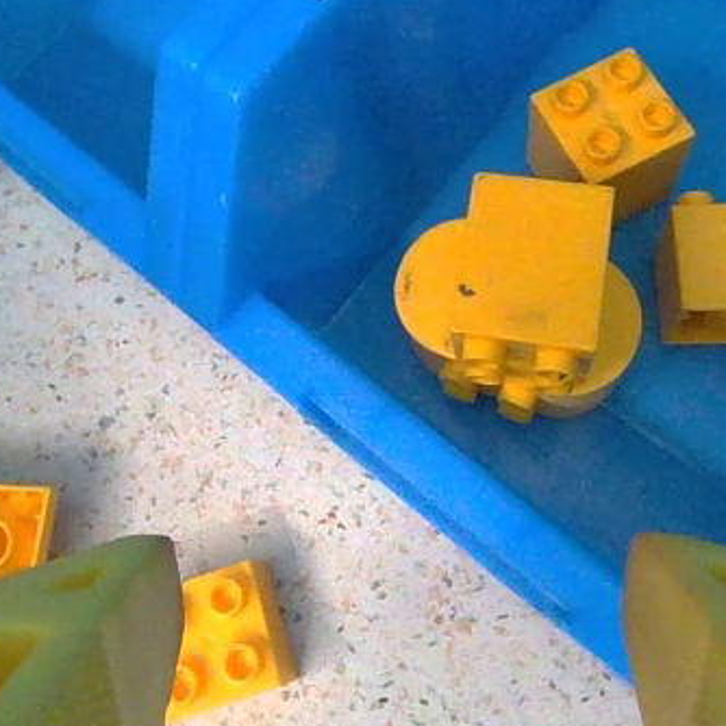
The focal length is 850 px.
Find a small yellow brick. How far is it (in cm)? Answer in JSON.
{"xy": [235, 648], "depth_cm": 20.9}
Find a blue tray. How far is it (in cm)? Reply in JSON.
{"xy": [235, 148], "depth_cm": 16.6}
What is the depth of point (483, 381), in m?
0.21
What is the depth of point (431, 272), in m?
0.22
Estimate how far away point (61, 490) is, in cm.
25.2
